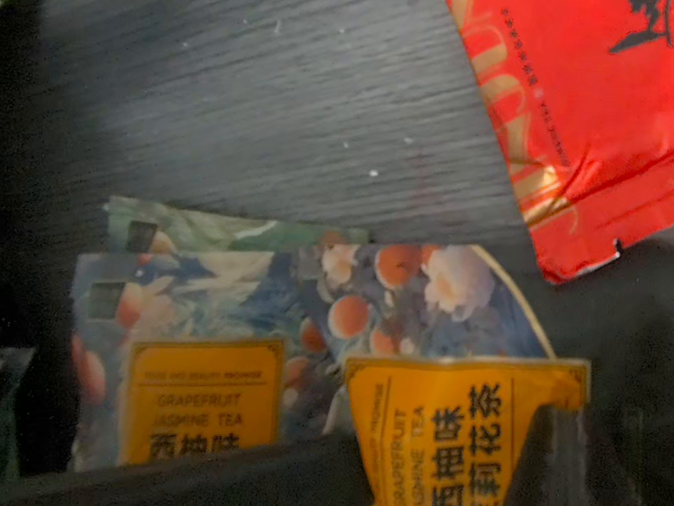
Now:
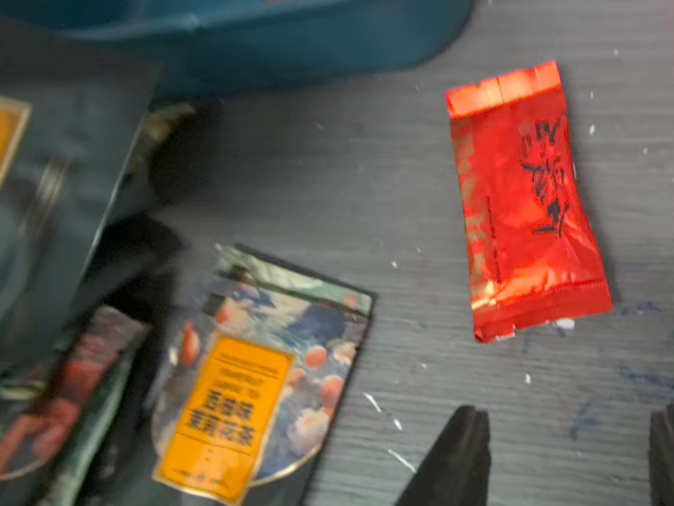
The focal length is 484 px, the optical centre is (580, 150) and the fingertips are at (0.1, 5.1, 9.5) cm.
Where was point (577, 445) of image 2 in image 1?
out of view
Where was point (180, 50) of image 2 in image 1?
out of view
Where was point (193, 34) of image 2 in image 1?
out of view
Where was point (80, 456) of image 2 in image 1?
out of view
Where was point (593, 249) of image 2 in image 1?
out of view
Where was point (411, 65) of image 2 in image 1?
out of view
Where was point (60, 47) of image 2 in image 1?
out of view
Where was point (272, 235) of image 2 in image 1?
[175, 171]
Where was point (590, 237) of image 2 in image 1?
out of view
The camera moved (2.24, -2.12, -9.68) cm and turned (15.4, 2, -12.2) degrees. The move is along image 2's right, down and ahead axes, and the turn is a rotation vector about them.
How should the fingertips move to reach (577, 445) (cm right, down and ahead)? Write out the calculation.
In image 1: out of view, so can't triangulate
Estimated depth ~ 16.9 cm
Right of the camera ~ -0.1 cm
Down from the camera ~ 9.6 cm
Offset = (right, down, depth) - fingertips = (-0.1, 9.6, 16.9) - (0.1, 5.1, 9.5) = (-0.2, 4.5, 7.4) cm
Between the fingers? no
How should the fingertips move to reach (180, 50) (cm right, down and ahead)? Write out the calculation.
In image 1: out of view, so can't triangulate
Estimated depth ~ 21.2 cm
Right of the camera ~ -17.5 cm
Down from the camera ~ -4.1 cm
Offset = (right, down, depth) - fingertips = (-17.5, -4.1, 21.2) - (0.1, 5.1, 9.5) = (-17.6, -9.2, 11.7) cm
Between the fingers? no
